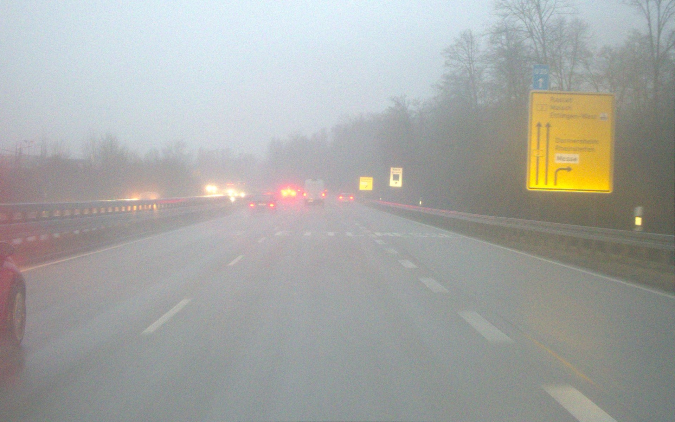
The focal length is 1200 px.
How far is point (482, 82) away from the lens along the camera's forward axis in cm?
4258

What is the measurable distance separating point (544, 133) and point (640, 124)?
330 cm

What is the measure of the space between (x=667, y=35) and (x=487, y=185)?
26.2ft

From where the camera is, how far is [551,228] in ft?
139

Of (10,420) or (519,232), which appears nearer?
(10,420)

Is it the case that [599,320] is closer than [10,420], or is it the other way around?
[10,420]

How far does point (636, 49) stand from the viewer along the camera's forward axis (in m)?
41.9

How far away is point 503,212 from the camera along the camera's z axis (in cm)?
4262

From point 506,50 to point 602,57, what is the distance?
3.30m

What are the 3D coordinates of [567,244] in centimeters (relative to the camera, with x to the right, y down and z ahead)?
(817, 133, 4230)

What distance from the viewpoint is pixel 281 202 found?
74.6 metres

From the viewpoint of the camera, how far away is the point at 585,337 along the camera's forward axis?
42.2m

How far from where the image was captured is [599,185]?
139ft

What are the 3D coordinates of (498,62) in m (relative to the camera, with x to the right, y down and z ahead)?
(5.75, -5.05, 42.48)

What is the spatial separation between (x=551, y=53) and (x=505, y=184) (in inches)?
190

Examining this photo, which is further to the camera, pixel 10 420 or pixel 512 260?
pixel 512 260

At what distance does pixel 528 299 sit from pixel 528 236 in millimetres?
2220

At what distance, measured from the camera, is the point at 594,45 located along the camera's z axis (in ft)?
138

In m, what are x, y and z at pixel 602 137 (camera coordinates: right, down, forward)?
(9.36, -2.42, 42.24)

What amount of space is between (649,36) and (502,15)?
5087mm

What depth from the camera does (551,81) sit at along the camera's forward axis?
4235cm
